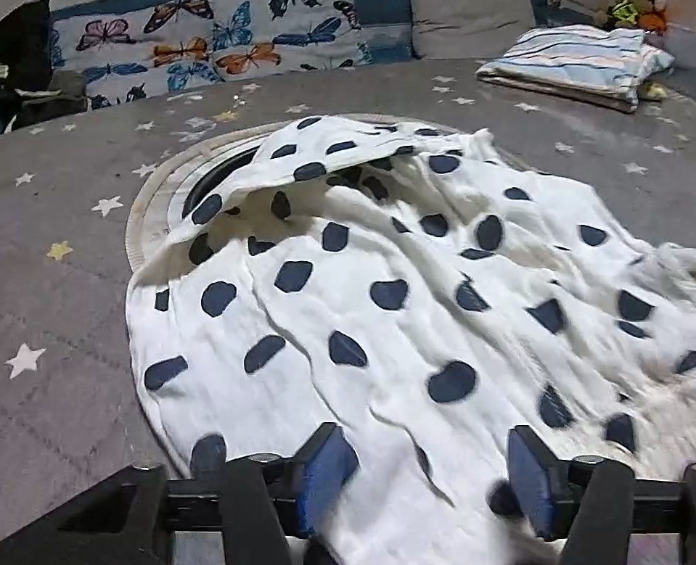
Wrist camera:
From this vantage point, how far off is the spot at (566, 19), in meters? 2.110 meters.
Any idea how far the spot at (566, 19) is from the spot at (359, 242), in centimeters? 237.9 centimeters.
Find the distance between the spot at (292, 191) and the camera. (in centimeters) 30.5 centimeters.
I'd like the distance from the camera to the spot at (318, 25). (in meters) 1.847 meters.
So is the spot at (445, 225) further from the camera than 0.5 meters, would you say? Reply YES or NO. NO.
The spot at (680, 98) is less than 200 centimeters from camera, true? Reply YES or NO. YES.
